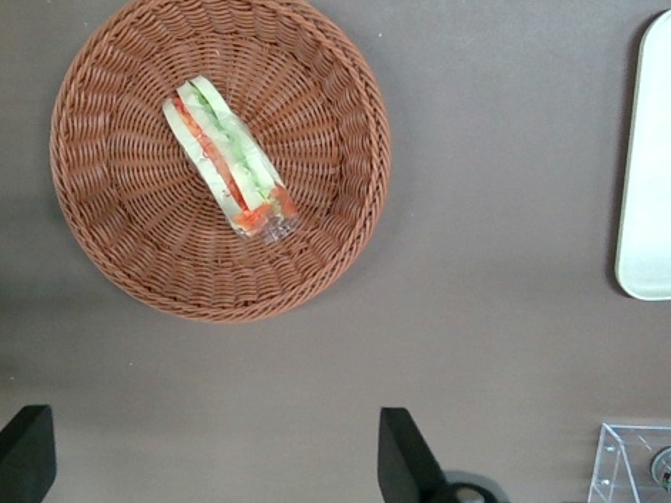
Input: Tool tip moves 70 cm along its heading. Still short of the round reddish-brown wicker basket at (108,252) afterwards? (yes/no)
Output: No.
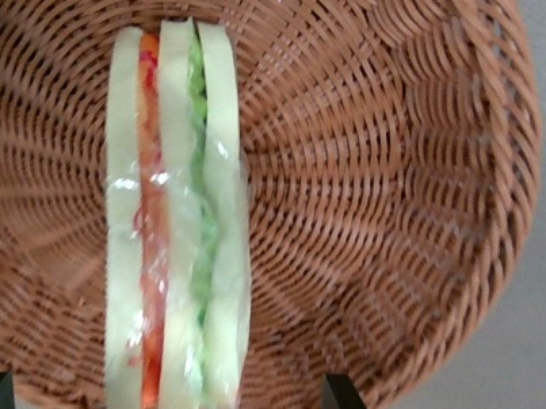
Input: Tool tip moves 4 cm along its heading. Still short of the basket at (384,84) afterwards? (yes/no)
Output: Yes.
